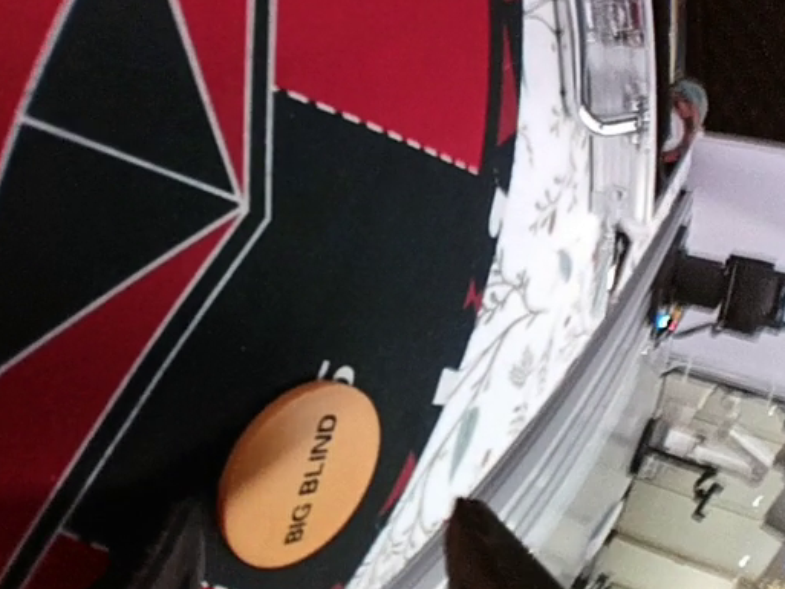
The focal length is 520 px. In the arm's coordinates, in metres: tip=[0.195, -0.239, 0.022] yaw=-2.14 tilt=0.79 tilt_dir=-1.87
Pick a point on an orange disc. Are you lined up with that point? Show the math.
Orange disc: pixel (300, 465)
Spot straight below the gripper: (266, 483)
Error right in the picture ≈ 0.009 m
Error up in the picture ≈ 0.000 m
Picture right, in the arm's axes = (cos(yaw), sin(yaw)) = (cos(-2.14), sin(-2.14)) = (-0.539, -0.842)
Picture up, in the arm's axes = (-sin(yaw), cos(yaw)) = (0.842, -0.539)
Move = error right * picture right + error up * picture up = 0.009 * (-0.539, -0.842) + 0.000 * (0.842, -0.539) = (-0.005, -0.008) m
New position = tip + move = (0.195, -0.239) + (-0.005, -0.008) = (0.190, -0.247) m
Length of the move = sqrt((-0.005)^2 + (-0.008)^2) = 0.009 m
Lined up (within 0.02 m)? 0.009 < 0.02, so yes
